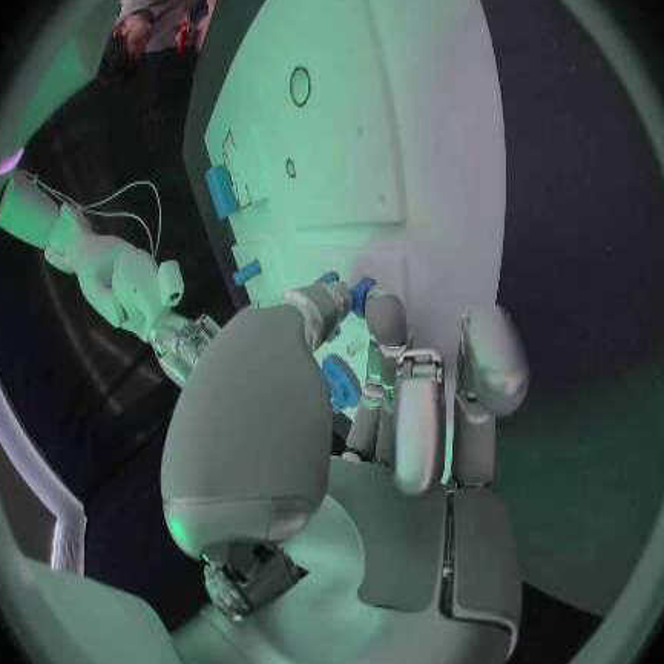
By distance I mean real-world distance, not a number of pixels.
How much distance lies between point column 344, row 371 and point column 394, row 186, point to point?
6.1 in
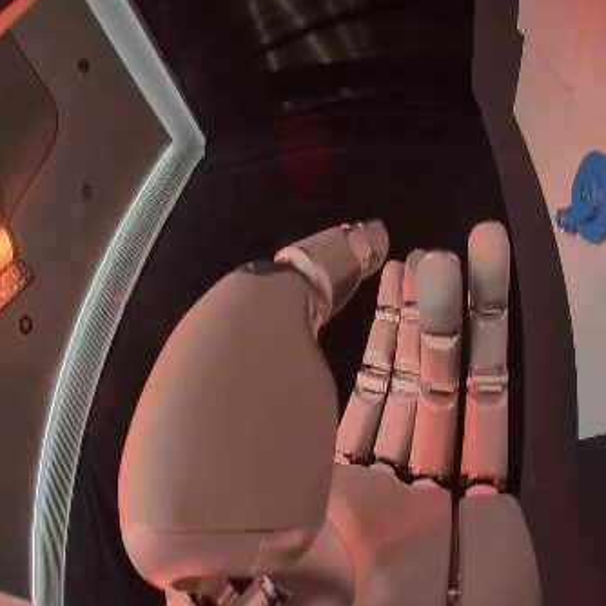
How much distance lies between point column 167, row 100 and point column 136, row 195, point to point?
17.3 in
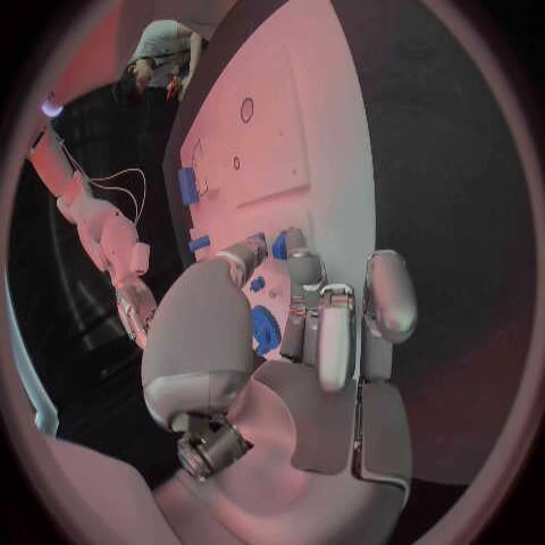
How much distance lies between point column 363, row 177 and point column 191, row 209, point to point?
13.6 in
